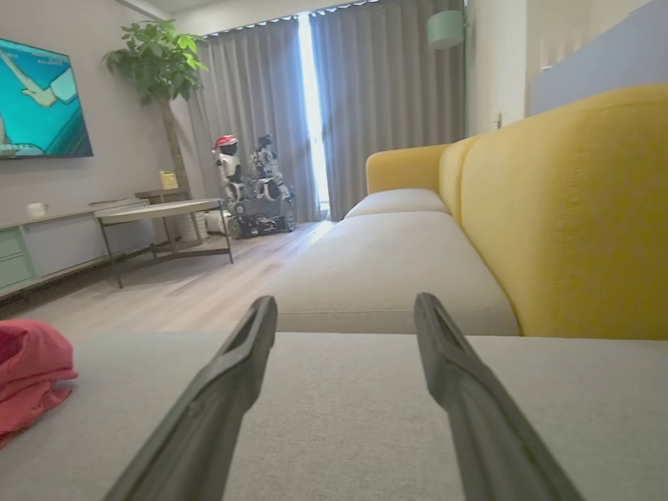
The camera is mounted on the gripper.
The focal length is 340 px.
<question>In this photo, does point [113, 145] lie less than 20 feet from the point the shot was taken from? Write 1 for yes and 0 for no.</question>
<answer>1</answer>
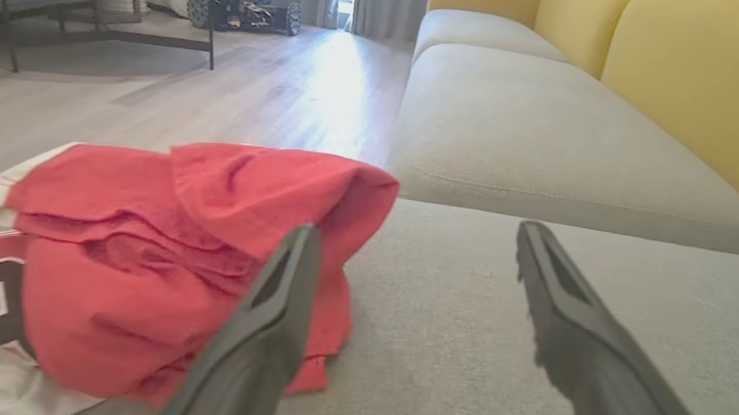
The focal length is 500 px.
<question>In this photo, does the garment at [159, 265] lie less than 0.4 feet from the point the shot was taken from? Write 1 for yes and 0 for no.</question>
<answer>0</answer>
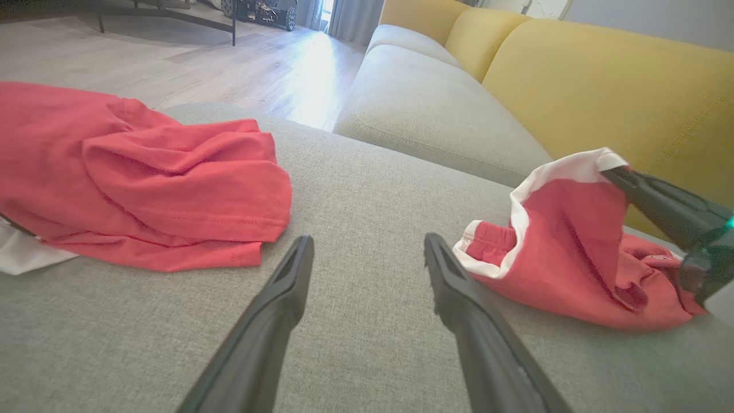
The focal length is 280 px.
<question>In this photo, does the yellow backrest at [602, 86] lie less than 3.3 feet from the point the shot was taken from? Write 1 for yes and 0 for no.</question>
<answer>1</answer>
